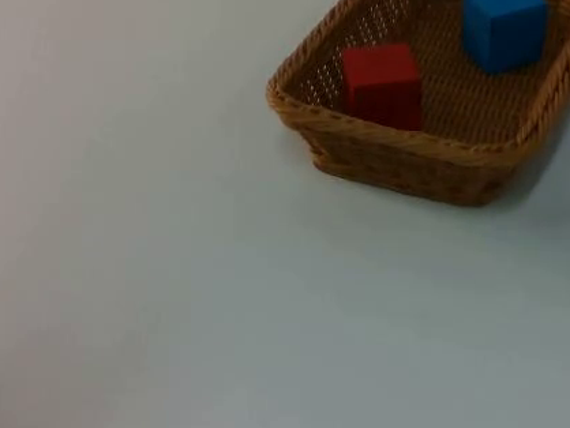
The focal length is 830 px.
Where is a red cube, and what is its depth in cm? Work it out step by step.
Position in the image: (382, 75)
Edges: (345, 91), (420, 86)
Size in pixels = √((420 - 345)² + (91 - 86)²) = 75 px
Physical size ≈ 5.3 cm
Distance = focal length × physical size / size in pixels = 830 × 5.3 / 75 = 58.7 cm
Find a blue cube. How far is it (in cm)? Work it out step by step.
Position in the image: (503, 10)
Edges: (462, 35), (547, 14)
Size in pixels = √((547 - 462)² + (35 - 14)²) = 88 px
Physical size ≈ 7.0 cm
Distance = focal length × physical size / size in pixels = 830 × 7.0 / 88 = 66.0 cm
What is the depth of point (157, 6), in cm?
77.8
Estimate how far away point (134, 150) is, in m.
0.634
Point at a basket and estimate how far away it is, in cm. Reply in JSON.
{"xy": [486, 121], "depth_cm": 63.1}
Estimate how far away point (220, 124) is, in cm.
65.5
